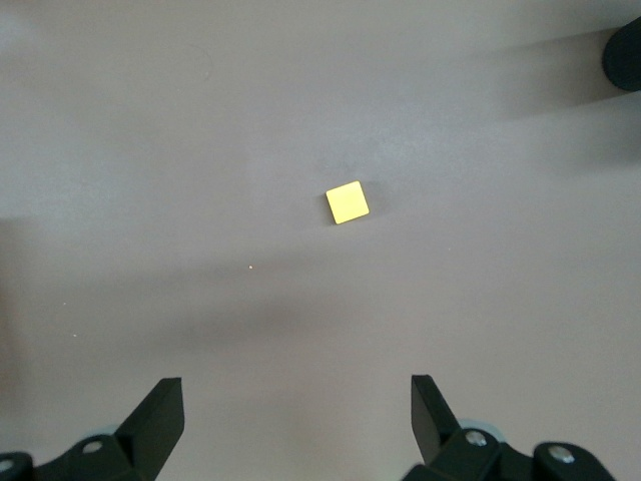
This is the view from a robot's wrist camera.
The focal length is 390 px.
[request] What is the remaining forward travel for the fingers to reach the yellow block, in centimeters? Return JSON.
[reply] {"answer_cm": 39.6}
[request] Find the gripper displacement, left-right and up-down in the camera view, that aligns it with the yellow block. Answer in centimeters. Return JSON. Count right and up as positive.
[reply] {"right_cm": 5.0, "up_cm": 6.7}
